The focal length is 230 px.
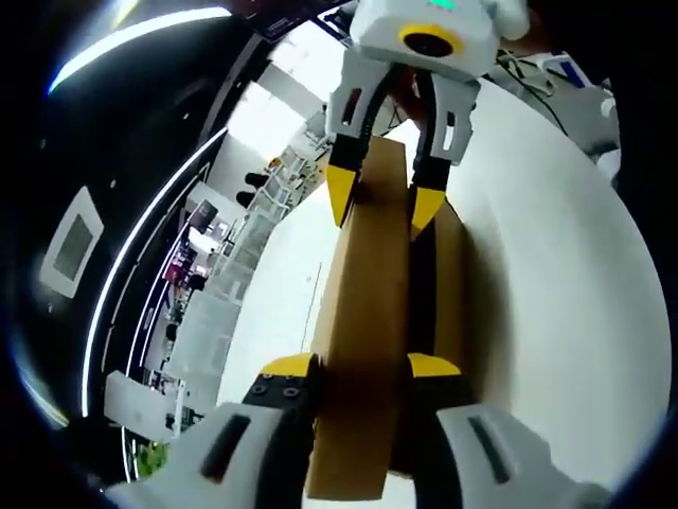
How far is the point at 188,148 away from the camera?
3.189 meters

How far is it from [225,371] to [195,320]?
1.006ft

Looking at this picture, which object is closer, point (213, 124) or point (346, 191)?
point (346, 191)

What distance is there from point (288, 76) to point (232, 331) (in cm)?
510.1

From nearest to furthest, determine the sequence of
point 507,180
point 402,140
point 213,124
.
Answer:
point 507,180 → point 402,140 → point 213,124

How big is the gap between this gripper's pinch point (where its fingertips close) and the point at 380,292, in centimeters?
3.5

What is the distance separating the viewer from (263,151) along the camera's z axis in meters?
5.021

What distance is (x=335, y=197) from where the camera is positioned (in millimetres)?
159

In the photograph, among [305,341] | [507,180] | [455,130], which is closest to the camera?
[455,130]

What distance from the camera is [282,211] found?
10.852ft

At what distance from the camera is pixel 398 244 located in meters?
0.145

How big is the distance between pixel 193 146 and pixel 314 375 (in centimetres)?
528.4

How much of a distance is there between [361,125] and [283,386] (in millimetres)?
152

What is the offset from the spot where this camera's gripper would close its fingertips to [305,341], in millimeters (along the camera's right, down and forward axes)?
(-96, 119, 293)

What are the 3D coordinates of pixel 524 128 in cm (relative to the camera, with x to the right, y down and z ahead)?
(29.8, -22.4, 25.5)

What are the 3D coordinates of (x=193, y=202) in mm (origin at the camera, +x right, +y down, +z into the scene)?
(-4265, -1454, 4643)

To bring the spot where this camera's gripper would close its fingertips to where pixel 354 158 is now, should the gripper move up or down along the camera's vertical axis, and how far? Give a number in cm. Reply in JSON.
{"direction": "up", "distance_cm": 11.7}

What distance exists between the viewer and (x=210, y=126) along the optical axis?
3450 millimetres

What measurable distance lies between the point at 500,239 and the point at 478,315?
0.323ft

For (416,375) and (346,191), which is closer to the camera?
(416,375)

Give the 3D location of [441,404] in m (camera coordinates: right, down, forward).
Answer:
(0.032, 0.054, 0.064)

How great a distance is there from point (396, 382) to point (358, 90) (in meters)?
0.174

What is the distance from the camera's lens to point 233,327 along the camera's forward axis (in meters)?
0.900

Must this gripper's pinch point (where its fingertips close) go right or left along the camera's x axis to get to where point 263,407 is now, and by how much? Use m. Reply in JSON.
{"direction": "left", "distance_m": 0.029}

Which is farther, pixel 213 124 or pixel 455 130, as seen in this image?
pixel 213 124

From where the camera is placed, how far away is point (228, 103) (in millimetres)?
3563

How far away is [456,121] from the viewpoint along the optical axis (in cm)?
12.1
